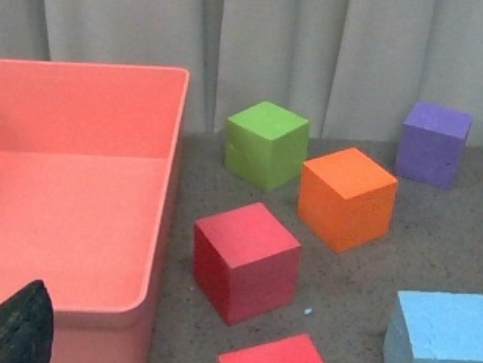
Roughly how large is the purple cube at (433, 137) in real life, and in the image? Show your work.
Actual size ≈ 8.1 cm
Endpoints: (421, 181), (442, 107)
Apparent size = √((442 - 421)² + (181 - 107)²) = 77 px
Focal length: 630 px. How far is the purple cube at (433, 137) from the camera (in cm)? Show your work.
Distance = focal length × actual size / apparent size = 630 × 8.1 / 77 = 66.3 cm
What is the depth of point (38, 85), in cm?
62.9
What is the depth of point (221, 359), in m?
0.377
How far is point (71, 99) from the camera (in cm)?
63.7
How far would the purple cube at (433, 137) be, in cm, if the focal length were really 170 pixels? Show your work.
Distance = focal length × actual size / apparent size = 170 × 8.1 / 77 = 17.9 cm
